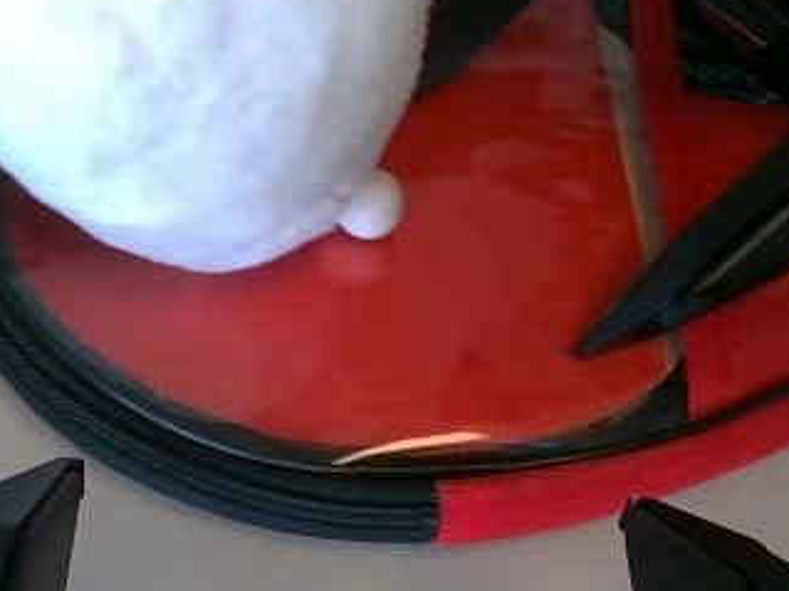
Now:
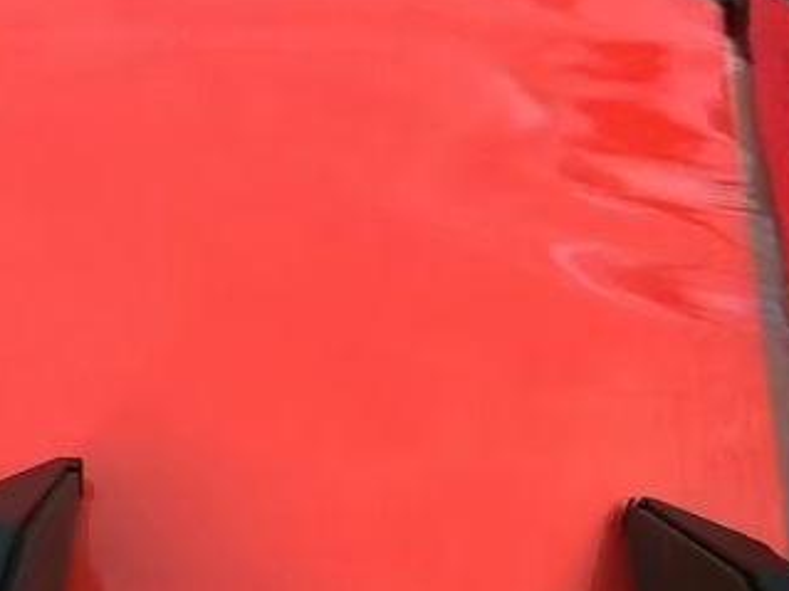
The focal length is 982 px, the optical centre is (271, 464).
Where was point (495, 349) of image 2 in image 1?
[525, 275]
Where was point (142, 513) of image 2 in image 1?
[292, 355]
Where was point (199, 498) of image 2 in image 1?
[327, 349]
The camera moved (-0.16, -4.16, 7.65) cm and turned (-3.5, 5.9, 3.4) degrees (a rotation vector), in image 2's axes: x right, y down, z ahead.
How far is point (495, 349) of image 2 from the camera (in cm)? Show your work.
In image 1: (525, 275)
Lens distortion: small
Corrected for the turn = (525, 275) rotated by (3.5, -5.9, -3.4) degrees = (409, 205)
Parallax in y = 205 − 349 = -144 px
Pixels from centre = 205 − 464 = -259 px
Depth = (focal length × move down − pixels from centre × move ahead) ÷ parallax = (982 × (-4.16) − (-259) × 7.65) ÷ (-144) = (-4085.12 − (-1981.35)) ÷ (-144) = -2103.77 ÷ (-144) = 14.6 cm
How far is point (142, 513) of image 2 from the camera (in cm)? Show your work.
In image 1: (292, 355)
Lens distortion: small
Corrected for the turn = (292, 355) rotated by (3.5, -5.9, -3.4) degrees = (182, 295)
Parallax in y = 295 − 513 = -218 px
Pixels from centre = 295 − 464 = -169 px
Depth = (focal length × move down − pixels from centre × move ahead) ÷ parallax = (982 × (-4.16) − (-169) × 7.65) ÷ (-218) = (-4085.12 − (-1292.85)) ÷ (-218) = -2792.27 ÷ (-218) = 12.8 cm
